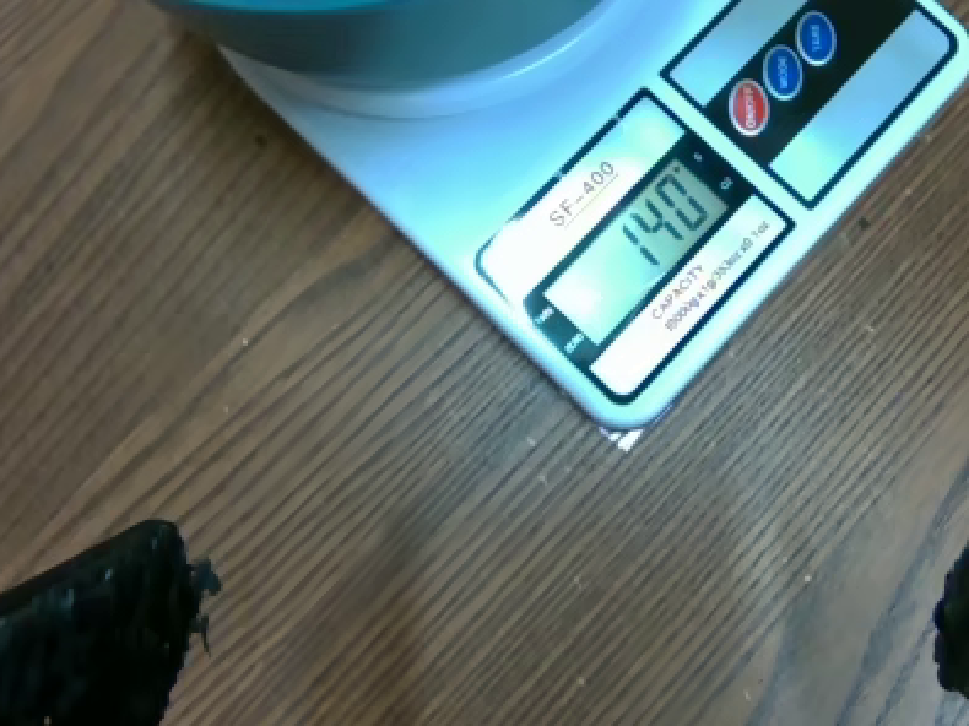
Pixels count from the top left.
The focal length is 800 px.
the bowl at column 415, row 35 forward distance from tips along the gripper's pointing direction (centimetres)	9.1
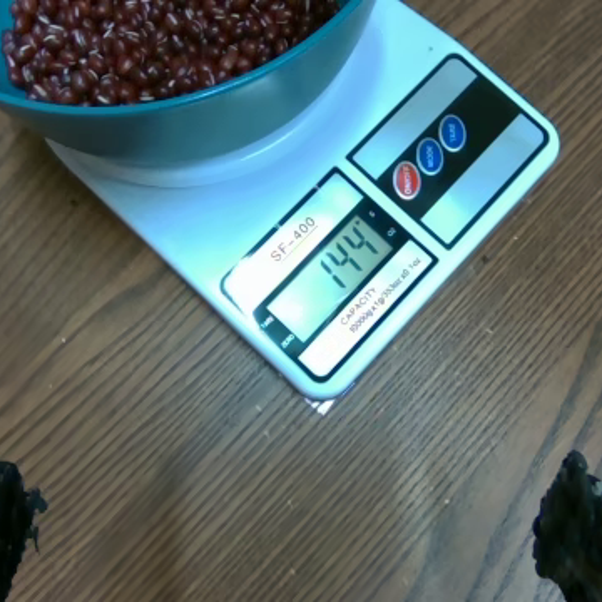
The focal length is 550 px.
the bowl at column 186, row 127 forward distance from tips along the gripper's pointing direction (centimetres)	9.0
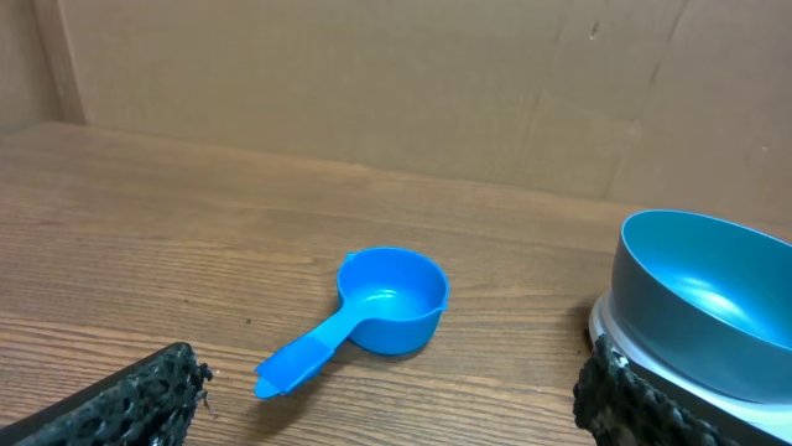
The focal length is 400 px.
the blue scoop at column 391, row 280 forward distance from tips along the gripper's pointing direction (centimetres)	22.2
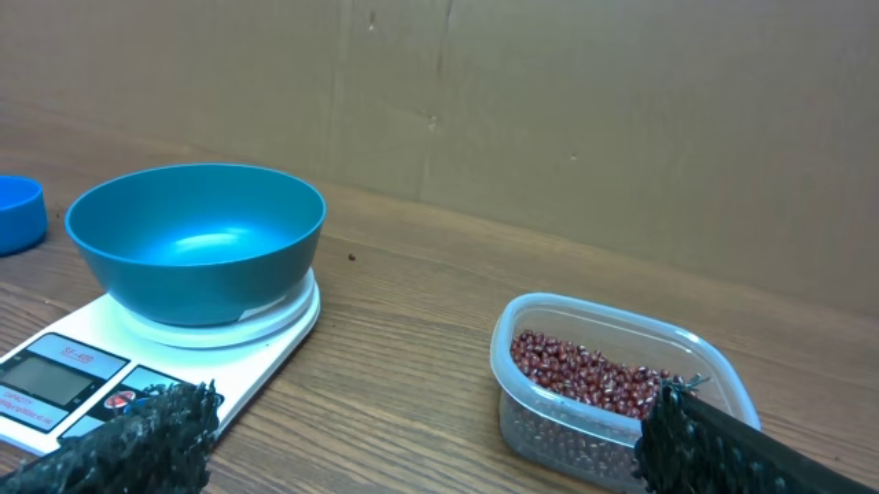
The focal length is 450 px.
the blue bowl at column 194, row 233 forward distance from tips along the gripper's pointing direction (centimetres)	28.2
